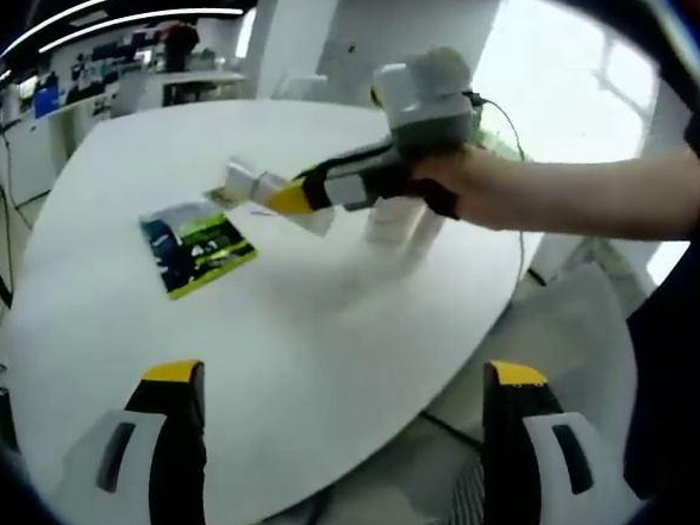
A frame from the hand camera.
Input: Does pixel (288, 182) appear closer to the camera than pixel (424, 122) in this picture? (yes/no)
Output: No.
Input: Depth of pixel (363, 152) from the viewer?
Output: 224 millimeters.
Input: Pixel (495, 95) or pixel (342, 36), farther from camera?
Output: Pixel (342, 36).
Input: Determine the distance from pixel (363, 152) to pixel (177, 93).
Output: 3196 millimeters.
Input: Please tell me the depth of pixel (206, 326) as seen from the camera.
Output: 206 millimeters.
